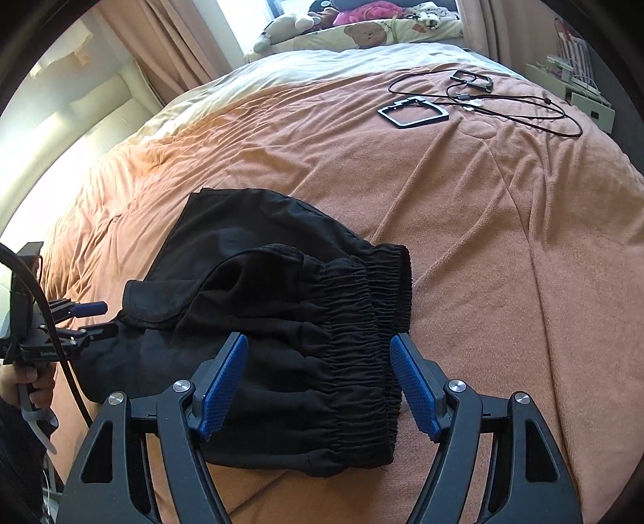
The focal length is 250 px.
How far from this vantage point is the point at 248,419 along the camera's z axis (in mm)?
125

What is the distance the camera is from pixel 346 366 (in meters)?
0.13

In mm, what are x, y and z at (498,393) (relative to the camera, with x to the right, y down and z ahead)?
(109, 71, 108)

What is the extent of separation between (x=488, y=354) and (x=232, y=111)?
70.8 cm

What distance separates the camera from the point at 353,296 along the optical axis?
152 mm

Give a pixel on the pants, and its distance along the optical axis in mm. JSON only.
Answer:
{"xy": [290, 322], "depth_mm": 154}

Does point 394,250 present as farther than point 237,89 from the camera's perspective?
No

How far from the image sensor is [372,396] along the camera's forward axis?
0.12m

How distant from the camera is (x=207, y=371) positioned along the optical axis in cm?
8.4

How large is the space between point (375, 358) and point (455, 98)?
39.7 centimetres

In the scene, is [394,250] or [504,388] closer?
[504,388]

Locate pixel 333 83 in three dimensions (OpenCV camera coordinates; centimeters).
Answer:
(3.8, -42.6, 43.8)

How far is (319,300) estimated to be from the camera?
0.509 feet

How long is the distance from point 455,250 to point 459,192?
0.209 feet

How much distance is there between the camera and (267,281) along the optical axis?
16.1cm

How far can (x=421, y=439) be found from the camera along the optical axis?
118 millimetres

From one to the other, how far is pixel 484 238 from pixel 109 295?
507mm

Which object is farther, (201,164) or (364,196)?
(201,164)

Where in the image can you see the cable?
(523, 108)
